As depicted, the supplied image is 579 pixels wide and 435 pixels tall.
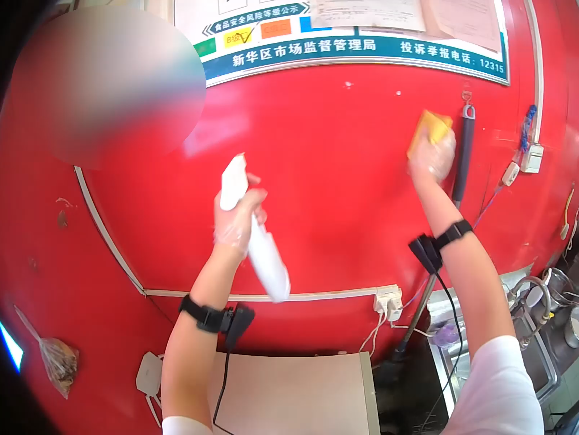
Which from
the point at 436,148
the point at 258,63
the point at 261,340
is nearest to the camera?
the point at 436,148

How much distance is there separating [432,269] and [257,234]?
0.285 metres

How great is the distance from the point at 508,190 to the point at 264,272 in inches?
26.01

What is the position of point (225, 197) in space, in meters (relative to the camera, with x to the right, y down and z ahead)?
(-0.080, -0.024, 0.267)

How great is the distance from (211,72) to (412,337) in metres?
1.050

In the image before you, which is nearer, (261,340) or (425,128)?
(425,128)

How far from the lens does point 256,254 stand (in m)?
0.326

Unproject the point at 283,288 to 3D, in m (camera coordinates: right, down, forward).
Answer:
(-0.013, 0.130, 0.393)

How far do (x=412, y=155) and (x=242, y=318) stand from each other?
15.02 inches

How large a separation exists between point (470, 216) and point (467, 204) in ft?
0.149

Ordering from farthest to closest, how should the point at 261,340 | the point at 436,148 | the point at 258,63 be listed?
the point at 261,340, the point at 258,63, the point at 436,148

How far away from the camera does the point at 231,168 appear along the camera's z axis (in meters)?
0.279

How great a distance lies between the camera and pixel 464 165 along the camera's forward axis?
1.193 ft

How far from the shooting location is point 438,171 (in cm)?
30.3

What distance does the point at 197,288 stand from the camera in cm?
25.9

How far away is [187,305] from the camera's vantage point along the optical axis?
0.833ft

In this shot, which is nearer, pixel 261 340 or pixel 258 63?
pixel 258 63

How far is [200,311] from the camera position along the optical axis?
0.252 meters

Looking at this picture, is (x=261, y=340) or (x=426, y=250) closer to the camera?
(x=426, y=250)

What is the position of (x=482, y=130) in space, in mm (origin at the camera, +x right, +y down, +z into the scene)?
(421, -197, 327)

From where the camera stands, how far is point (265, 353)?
0.914m

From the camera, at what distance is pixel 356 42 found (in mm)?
286

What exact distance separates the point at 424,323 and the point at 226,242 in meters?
0.794
